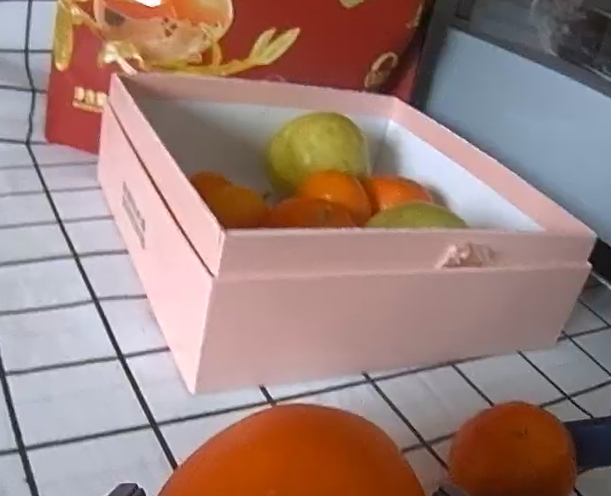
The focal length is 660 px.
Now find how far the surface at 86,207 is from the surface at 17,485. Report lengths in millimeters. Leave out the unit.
200
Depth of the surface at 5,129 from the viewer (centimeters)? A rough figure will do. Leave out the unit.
40
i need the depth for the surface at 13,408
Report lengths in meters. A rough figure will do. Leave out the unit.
0.21
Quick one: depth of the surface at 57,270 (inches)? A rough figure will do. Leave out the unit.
12
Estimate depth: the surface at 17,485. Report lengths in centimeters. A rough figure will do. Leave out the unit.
18
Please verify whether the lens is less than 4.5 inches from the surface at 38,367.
no
